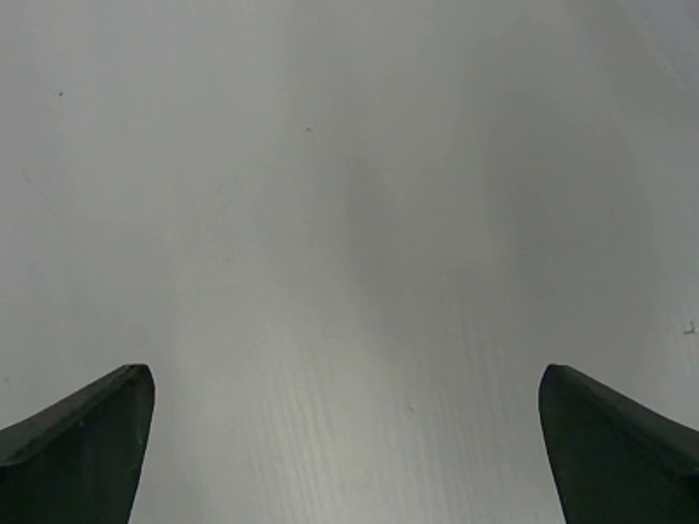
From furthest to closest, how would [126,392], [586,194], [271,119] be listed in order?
[271,119] → [586,194] → [126,392]

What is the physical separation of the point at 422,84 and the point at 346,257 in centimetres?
8.1

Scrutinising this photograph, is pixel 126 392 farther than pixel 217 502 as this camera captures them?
No

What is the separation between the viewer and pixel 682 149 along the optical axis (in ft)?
0.89

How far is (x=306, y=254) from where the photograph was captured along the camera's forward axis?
0.31 meters

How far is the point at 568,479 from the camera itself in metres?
0.13

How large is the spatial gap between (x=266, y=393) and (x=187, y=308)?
0.06 m

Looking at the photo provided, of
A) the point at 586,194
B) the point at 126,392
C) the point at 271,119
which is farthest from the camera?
the point at 271,119

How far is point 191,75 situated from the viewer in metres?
0.33

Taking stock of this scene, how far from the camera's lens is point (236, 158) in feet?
1.05

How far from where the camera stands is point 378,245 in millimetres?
303

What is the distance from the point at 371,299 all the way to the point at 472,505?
0.328ft

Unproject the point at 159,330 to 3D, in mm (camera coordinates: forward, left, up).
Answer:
(332, 92, -34)

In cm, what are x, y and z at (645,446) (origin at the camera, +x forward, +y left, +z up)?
(9.6, -4.3, -2.6)

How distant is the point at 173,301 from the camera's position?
12.98 inches

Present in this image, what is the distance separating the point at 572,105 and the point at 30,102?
264mm

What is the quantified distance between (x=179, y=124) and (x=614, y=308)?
21.3 centimetres

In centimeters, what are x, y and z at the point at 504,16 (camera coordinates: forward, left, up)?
(28.8, -6.4, 10.2)

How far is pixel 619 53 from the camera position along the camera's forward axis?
276 millimetres

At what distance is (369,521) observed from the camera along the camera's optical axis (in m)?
0.30

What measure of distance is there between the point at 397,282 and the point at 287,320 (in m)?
0.05

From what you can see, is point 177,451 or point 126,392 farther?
point 177,451
